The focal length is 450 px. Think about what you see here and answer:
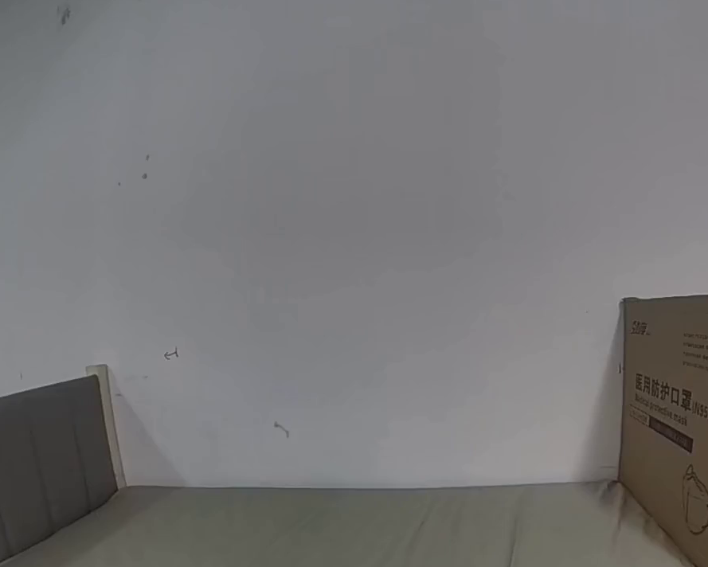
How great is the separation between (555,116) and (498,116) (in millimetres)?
151

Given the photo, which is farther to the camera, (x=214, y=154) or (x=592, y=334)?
(x=214, y=154)

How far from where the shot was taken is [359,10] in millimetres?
1239

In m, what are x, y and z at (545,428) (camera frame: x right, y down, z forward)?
(0.490, 0.364, 1.049)

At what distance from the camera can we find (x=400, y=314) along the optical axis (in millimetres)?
1146

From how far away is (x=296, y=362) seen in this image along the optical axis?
118.9 centimetres

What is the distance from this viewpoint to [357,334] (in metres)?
1.16

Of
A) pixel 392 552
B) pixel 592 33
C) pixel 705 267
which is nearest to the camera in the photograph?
pixel 392 552

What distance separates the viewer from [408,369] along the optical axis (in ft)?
3.71

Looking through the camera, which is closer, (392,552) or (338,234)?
(392,552)

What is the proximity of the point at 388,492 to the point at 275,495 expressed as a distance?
0.30 meters

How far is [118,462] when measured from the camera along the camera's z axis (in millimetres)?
1260

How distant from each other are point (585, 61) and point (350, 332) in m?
1.00

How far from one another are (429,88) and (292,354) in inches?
31.35

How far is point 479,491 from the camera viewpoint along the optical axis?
1006 mm

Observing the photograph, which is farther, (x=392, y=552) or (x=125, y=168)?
(x=125, y=168)

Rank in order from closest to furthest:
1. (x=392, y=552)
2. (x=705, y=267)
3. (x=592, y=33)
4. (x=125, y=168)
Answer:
1. (x=392, y=552)
2. (x=705, y=267)
3. (x=592, y=33)
4. (x=125, y=168)

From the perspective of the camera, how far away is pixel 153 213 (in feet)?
4.29

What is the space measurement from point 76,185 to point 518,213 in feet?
4.53

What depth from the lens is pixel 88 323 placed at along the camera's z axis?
4.374 feet

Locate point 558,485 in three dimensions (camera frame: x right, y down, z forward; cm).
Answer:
(51.3, 49.9, 97.9)

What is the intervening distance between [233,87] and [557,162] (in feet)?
3.06

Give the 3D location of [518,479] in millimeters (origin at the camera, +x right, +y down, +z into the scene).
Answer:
(425, 507, 1049)
